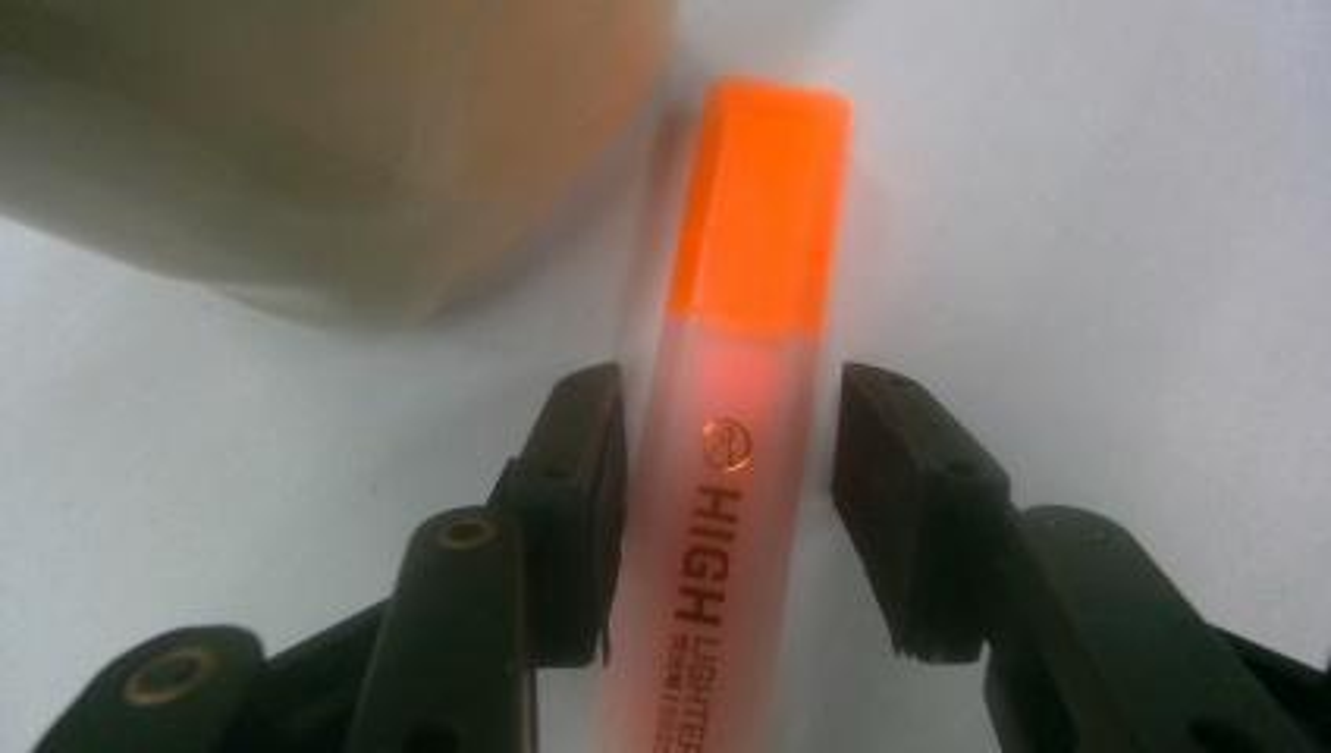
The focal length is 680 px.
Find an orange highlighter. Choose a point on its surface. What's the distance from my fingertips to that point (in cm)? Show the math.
Where the fingertips would meet: at (728, 415), depth: about 11.2 cm
Orange highlighter: at (714, 487), depth: about 9.5 cm
Ahead = object depth - fingertip depth = 9.5 - 11.2 = -1.7 cm
Right of the fingertips: about -0.4 cm
Down from the fingertips: about 0.9 cm
Straight-line distance = sqrt(ahead^2 + right^2 + down^2) = sqrt((-1.7)^2 + (-0.4)^2 + 0.9^2) = 2.0 cm
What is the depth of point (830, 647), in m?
0.106
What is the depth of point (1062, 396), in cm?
11.2
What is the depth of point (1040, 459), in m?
0.110
